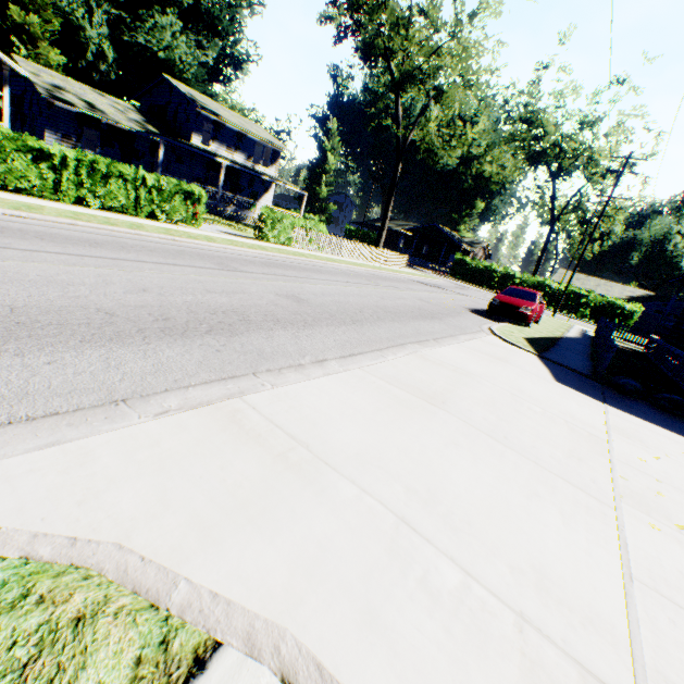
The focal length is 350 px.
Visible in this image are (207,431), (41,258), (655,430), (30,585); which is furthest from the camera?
(655,430)

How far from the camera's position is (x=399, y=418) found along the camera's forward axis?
390 centimetres

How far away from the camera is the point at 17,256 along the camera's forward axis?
5588 mm

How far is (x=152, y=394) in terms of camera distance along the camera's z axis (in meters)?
3.07

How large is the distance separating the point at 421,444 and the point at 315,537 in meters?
1.66

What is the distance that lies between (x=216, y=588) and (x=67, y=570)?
649 millimetres

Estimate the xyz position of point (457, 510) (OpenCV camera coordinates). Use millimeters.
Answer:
(901, 1315, 2722)

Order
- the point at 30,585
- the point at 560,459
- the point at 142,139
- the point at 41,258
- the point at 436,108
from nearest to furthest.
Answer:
the point at 30,585
the point at 560,459
the point at 41,258
the point at 142,139
the point at 436,108

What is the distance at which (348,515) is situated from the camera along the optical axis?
7.70ft

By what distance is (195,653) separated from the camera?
1.40 meters

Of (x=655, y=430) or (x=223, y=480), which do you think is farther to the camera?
(x=655, y=430)

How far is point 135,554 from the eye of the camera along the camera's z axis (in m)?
1.69

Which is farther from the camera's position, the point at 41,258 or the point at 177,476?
the point at 41,258

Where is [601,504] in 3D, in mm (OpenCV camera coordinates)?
(2608, 1624, 3494)

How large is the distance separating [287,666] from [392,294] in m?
13.1

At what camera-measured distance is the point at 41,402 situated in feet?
8.52

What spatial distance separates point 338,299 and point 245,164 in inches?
1235

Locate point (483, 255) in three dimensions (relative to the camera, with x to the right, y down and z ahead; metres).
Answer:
(24.87, -15.32, 61.07)

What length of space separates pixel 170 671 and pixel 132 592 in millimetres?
374

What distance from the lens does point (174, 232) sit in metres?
12.5

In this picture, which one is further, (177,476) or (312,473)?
(312,473)

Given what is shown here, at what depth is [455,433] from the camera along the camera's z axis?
3.91m

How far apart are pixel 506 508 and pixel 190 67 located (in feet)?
167
